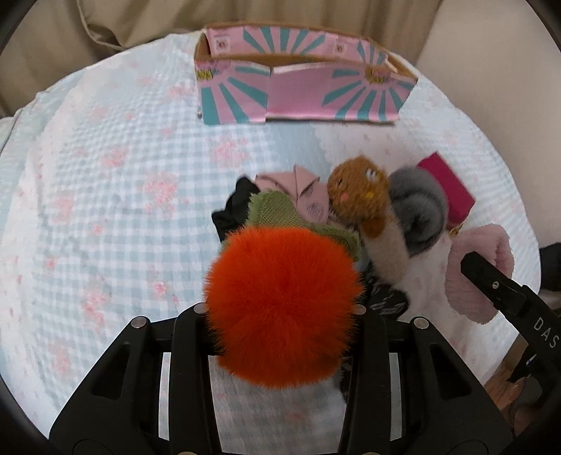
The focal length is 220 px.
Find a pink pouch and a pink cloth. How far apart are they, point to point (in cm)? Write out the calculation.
Pink pouch: pixel (460, 201), depth ≈ 21.0 cm
Pink cloth: pixel (304, 188), depth ≈ 19.3 cm
Difference in the image plane ≈ 21.3 cm
Depth difference = 21.0 - 19.3 = 1.7 cm
Straight-line distance = √(difference in the image plane² + depth difference²) = √(21.3² + 1.7²) = 21.4 cm
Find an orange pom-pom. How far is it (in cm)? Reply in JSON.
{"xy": [281, 289], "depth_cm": 6.9}
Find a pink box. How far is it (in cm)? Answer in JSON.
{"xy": [256, 71], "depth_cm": 20.1}
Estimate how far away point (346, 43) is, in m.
0.307
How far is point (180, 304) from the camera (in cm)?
16.0
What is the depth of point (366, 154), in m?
0.275
